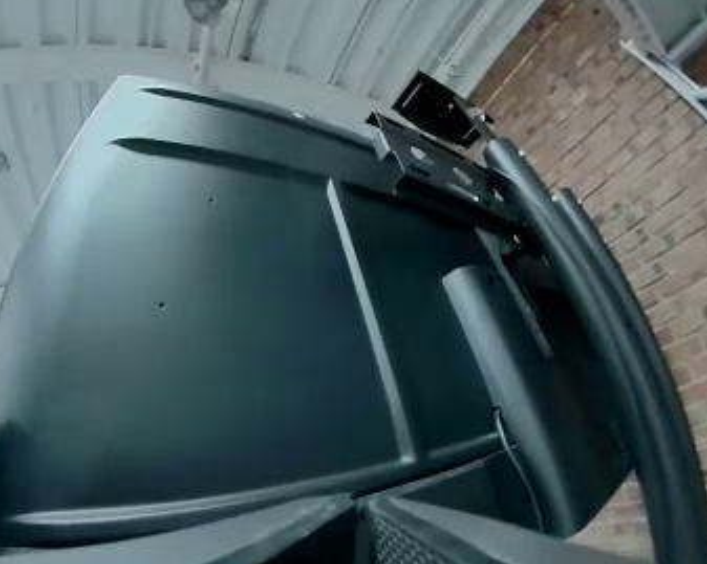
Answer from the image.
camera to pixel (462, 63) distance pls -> Looks like 129.5 cm.
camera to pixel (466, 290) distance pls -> Looks like 31.9 cm.
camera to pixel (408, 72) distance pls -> Looks like 166.0 cm.
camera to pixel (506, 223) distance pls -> Looks like 36.4 cm.
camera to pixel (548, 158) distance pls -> Looks like 105.9 cm.
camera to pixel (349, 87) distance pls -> Looks like 168.5 cm.
